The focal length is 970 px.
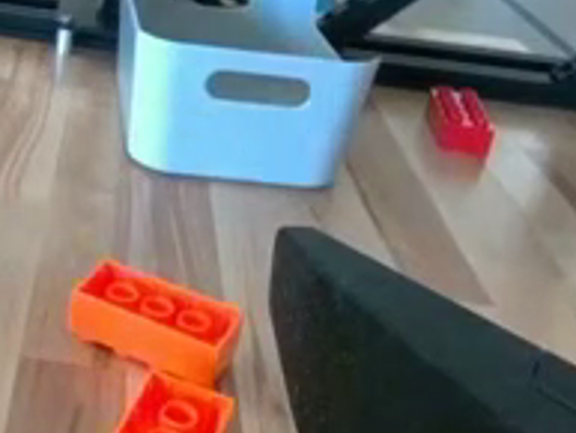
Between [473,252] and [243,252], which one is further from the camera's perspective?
[473,252]

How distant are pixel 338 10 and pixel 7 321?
0.44 meters

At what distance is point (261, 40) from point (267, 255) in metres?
0.23

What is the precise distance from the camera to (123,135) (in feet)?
1.94

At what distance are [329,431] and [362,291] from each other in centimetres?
1.5

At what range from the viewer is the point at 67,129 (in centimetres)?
58.5

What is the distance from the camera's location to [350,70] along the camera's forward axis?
1.795 feet

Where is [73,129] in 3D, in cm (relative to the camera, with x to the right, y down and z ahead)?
(-13.1, -5.2, 58.6)

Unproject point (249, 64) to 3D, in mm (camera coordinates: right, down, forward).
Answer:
(-22, -82, 531)

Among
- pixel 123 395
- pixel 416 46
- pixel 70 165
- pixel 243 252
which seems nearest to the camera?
pixel 123 395

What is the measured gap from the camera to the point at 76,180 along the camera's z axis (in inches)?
20.71

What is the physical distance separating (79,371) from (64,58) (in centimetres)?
37.2

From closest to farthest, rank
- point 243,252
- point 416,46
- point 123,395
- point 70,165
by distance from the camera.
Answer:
point 123,395
point 243,252
point 70,165
point 416,46

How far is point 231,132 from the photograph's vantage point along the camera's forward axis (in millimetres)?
553

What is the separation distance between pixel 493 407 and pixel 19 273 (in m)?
0.38

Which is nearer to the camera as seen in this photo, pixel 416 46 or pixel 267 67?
pixel 267 67

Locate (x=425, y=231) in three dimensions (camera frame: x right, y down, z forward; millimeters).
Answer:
(70, 7, 568)

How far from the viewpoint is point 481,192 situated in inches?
24.93

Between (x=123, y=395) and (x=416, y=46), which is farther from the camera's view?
(x=416, y=46)

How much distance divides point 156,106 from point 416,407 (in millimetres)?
471

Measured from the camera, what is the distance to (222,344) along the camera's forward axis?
15.08 inches

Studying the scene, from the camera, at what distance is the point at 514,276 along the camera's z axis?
1.770 feet

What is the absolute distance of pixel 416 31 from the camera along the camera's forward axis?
33.40 inches
